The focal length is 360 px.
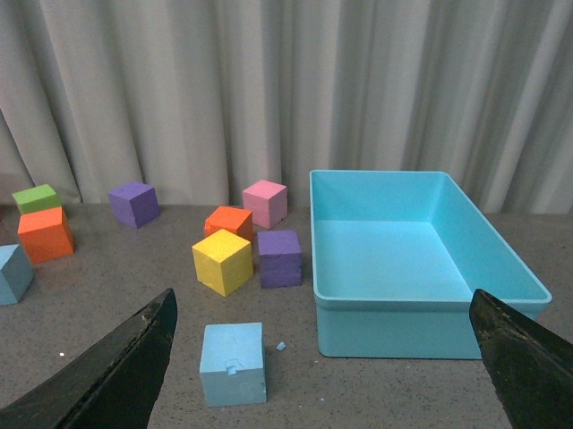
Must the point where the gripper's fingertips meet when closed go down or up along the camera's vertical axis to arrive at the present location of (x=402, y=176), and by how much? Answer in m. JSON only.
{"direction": "up", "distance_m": 0.099}

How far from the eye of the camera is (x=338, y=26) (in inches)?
22.74

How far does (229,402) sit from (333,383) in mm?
112

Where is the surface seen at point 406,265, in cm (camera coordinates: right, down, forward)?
(18.8, 7.4, 55.9)

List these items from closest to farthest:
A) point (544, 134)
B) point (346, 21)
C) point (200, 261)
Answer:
1. point (200, 261)
2. point (346, 21)
3. point (544, 134)

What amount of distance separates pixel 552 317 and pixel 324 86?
49.7 centimetres

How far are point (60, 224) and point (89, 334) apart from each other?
0.698ft

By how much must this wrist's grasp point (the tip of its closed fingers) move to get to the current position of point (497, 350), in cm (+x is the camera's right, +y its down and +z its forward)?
(4.4, 1.0, -1.3)

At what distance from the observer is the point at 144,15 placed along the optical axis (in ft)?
1.890

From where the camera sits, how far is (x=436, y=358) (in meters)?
0.407

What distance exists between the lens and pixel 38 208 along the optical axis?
0.642m

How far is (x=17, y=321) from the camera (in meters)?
0.464

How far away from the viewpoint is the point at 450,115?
2.203 feet

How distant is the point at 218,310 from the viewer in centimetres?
48.0

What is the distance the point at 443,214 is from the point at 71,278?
2.011 feet

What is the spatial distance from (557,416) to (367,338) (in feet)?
1.085

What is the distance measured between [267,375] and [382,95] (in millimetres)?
525

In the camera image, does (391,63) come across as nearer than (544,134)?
Yes

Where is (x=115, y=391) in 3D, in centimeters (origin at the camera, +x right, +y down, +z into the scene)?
(-3.4, 3.4, 7.0)

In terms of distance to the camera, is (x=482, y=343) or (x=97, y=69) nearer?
(x=482, y=343)

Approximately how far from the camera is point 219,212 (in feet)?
1.932

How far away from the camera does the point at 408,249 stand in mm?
596

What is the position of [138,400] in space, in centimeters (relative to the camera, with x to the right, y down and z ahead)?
(-3.3, 4.1, 7.9)

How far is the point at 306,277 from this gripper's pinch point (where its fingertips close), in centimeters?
44.2

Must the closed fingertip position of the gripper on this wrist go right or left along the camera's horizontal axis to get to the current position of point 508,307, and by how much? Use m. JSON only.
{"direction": "right", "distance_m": 0.048}

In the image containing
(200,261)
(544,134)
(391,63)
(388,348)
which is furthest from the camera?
(544,134)

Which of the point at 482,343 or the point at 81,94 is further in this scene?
the point at 81,94
